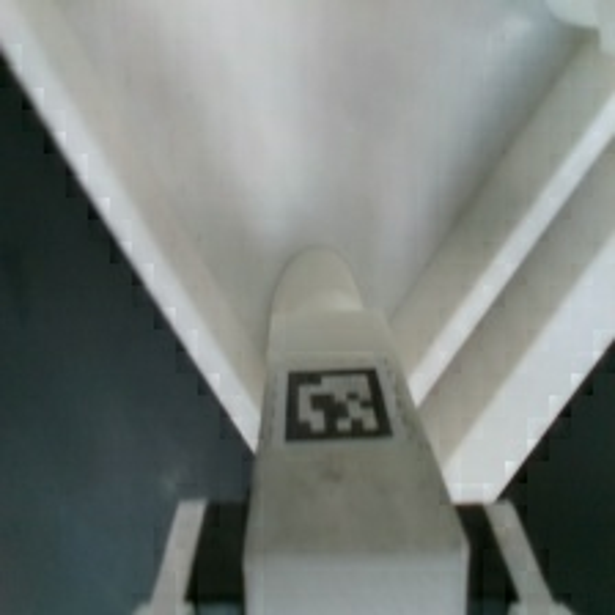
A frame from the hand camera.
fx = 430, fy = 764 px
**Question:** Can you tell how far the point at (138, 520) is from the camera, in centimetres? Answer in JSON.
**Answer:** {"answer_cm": 16.6}

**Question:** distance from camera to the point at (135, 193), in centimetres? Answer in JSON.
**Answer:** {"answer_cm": 12.0}

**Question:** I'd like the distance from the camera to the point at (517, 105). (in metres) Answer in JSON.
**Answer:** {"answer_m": 0.151}

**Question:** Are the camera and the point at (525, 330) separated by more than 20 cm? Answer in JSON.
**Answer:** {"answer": false}

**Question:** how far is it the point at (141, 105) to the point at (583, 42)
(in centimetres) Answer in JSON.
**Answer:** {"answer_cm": 14.6}

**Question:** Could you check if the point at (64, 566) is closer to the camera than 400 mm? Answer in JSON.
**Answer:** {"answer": true}

